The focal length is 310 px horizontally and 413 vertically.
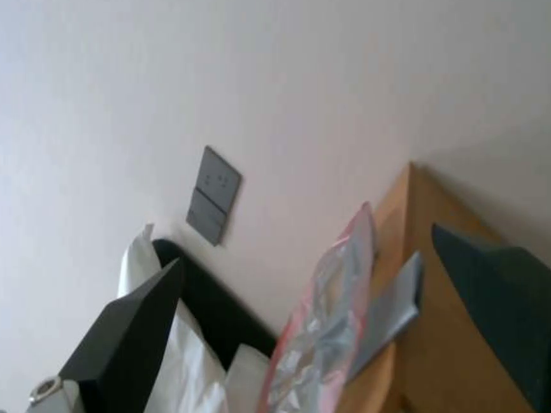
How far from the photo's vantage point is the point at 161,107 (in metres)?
0.658

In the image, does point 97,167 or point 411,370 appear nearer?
point 411,370

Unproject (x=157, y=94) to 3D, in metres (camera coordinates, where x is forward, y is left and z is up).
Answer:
(0.650, 0.245, 0.176)

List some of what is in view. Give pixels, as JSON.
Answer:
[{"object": "bag", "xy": [322, 335]}]

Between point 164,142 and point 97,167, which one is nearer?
point 164,142

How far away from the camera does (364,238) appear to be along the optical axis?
0.366 meters

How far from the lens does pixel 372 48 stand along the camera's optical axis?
44.7 cm

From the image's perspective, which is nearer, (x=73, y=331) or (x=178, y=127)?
(x=178, y=127)

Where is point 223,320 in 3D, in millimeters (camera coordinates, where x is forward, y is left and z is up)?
(768, 128, -211)

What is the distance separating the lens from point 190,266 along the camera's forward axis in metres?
0.797

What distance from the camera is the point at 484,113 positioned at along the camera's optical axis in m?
0.418

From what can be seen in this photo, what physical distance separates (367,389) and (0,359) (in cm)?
194.2

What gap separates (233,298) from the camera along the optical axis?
788mm

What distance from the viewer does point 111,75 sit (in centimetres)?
68.3

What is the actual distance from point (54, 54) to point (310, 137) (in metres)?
0.631

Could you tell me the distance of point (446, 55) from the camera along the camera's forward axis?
0.412 meters

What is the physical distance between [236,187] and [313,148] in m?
0.192

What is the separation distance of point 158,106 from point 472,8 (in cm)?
57.4
